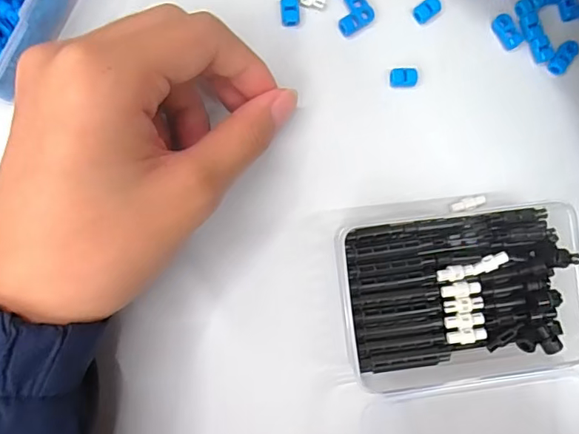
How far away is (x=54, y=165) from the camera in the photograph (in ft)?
0.467

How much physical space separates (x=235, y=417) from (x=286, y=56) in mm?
155

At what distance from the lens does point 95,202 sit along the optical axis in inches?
5.75

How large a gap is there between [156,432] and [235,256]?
0.079 metres

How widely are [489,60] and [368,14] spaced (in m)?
0.059

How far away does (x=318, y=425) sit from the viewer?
0.701 ft

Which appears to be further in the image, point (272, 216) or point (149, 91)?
point (272, 216)

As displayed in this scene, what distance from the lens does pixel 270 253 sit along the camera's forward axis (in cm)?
21.5

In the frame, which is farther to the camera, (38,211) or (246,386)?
(246,386)

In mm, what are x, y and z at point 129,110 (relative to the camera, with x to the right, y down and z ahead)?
(-46, -31, 145)

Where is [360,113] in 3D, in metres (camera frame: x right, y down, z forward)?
(0.031, -0.045, 0.218)

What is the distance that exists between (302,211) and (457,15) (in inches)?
4.42

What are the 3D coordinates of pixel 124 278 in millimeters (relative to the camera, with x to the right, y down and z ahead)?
(-52, 19, 159)

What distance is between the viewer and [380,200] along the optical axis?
0.217 metres

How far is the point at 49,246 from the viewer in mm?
147

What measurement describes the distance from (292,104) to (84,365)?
12.0 centimetres

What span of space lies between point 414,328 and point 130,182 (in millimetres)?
121

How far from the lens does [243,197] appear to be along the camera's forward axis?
8.39 inches

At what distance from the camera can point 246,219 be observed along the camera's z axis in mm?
214

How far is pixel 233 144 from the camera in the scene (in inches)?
6.90
